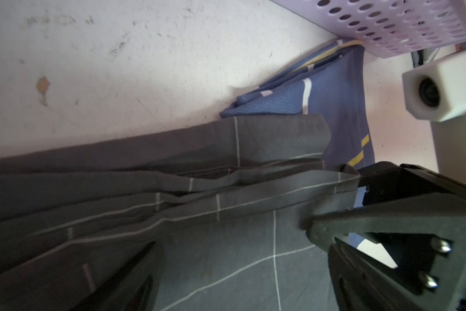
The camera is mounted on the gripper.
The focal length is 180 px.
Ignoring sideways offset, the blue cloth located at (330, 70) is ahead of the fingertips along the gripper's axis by 10.6 centimeters.
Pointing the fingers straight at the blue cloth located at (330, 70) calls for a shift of 7.5 centimeters right and 8.0 centimeters up.
